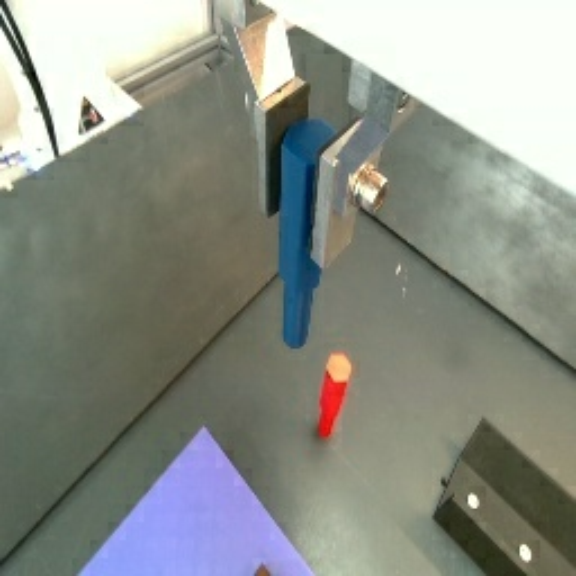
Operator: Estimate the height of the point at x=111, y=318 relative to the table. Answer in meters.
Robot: 0.070
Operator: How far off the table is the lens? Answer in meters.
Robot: 0.367
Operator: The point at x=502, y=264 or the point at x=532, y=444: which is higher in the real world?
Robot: point at x=502, y=264
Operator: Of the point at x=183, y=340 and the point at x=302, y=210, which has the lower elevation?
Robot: point at x=183, y=340
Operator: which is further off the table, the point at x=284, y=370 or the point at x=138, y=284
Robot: point at x=138, y=284
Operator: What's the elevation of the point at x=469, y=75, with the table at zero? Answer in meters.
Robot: 0.338
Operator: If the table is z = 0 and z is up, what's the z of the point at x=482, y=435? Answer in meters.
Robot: 0.029
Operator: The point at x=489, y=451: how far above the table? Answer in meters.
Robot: 0.025
